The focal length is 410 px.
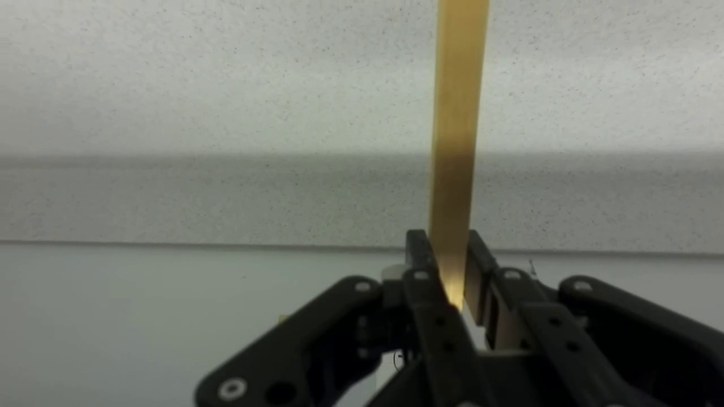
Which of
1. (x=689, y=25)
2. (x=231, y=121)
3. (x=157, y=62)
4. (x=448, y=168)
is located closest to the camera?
(x=448, y=168)

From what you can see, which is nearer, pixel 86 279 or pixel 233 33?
pixel 233 33

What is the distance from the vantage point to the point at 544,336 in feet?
0.303

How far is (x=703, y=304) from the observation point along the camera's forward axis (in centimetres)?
42.2

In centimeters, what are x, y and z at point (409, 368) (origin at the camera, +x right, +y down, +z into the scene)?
(1.0, 3.6, 9.2)

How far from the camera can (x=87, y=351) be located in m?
0.490

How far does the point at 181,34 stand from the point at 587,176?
43.4 cm

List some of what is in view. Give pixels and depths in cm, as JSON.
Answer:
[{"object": "spatula handle", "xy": [457, 102], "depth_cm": 13.1}]

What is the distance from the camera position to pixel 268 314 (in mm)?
473

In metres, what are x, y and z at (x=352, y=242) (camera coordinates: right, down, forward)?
(-0.013, 0.044, 0.483)

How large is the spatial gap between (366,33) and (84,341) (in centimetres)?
47.9

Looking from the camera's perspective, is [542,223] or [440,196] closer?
[440,196]

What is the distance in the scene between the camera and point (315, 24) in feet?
1.037

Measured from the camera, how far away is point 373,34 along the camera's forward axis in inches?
12.63

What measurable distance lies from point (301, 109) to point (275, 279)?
20.0cm

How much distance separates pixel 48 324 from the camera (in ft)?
1.663

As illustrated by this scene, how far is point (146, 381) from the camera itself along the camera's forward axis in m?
0.471

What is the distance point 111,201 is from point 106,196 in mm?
11
